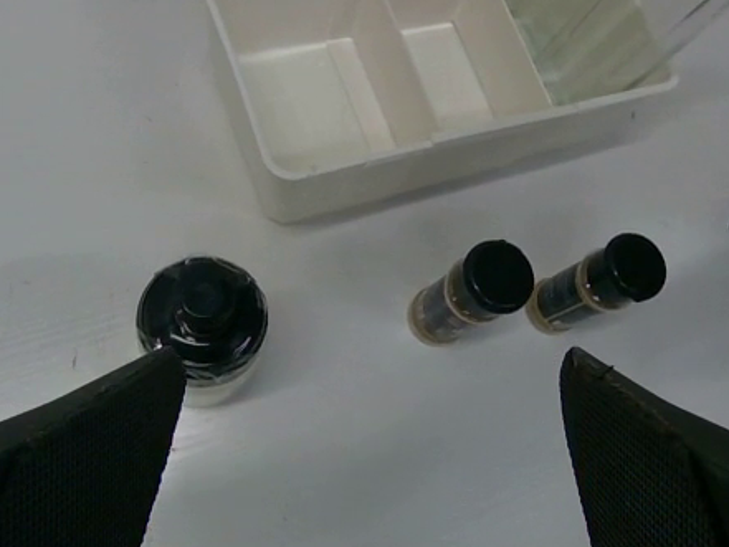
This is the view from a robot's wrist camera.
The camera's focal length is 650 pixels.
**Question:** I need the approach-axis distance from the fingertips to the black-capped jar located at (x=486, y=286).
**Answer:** about 133 mm

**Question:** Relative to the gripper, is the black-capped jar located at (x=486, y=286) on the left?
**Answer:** no

